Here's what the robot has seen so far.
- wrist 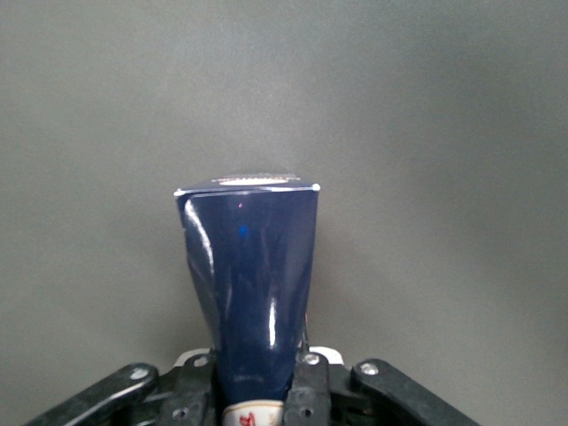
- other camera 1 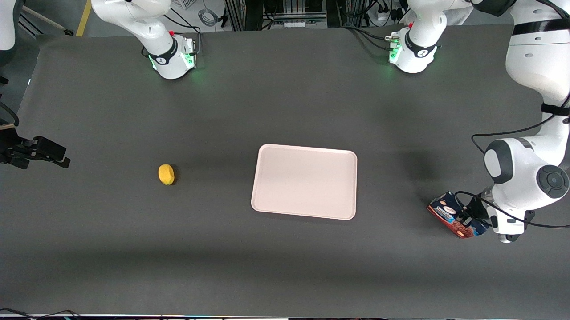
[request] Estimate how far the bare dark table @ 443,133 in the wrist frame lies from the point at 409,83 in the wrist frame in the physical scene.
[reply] 42 mm.
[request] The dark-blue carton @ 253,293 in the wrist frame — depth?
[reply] 103 mm.
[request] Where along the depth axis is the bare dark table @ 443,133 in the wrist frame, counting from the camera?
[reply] 238 mm.
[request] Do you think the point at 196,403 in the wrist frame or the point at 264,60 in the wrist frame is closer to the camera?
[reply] The point at 196,403 in the wrist frame.
